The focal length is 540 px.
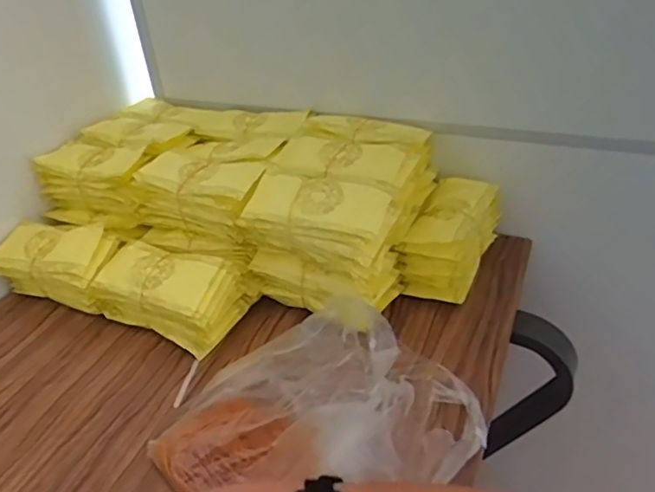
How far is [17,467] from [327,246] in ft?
1.335

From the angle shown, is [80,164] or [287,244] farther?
[80,164]

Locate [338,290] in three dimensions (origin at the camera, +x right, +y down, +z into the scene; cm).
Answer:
(1.3, 5.4, 65.3)

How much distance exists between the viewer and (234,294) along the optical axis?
2.271 ft

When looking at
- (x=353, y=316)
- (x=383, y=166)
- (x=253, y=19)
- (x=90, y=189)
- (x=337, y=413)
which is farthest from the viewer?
(x=253, y=19)

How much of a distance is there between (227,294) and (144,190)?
0.630ft

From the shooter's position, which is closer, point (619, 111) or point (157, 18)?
point (619, 111)

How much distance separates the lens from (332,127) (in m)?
0.774

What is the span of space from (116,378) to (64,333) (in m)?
0.141

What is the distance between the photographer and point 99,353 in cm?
68.3

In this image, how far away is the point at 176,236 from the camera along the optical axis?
755mm

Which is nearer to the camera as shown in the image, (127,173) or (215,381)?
(215,381)

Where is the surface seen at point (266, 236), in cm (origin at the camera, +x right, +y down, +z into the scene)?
(-7.6, -1.2, 67.0)

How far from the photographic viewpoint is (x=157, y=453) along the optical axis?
0.539 m

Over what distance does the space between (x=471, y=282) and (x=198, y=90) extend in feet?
1.936

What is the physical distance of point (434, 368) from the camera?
618mm

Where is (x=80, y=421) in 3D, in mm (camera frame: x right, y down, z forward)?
(-279, 198, 599)

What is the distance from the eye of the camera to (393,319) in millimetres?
709

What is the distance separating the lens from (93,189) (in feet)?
2.546

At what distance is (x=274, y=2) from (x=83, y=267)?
1.617ft

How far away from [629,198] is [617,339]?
1.738ft

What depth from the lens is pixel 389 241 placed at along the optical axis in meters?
0.683

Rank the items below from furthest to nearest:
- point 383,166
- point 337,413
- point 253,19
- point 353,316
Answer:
1. point 253,19
2. point 383,166
3. point 353,316
4. point 337,413
